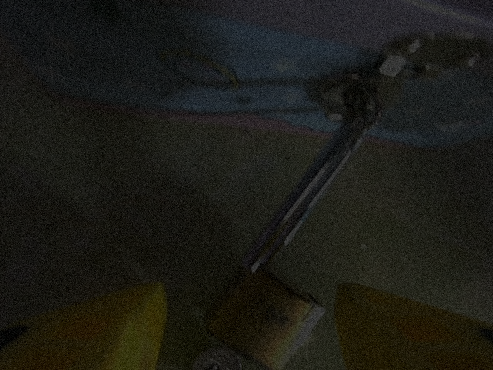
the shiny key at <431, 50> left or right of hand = Right.
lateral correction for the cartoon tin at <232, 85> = 0.2 inches to the left.
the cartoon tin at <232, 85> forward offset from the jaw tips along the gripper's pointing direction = 0.5 inches.
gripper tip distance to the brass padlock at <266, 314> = 0.7 inches.
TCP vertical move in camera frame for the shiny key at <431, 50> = Up.
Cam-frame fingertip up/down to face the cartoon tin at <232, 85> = Up.
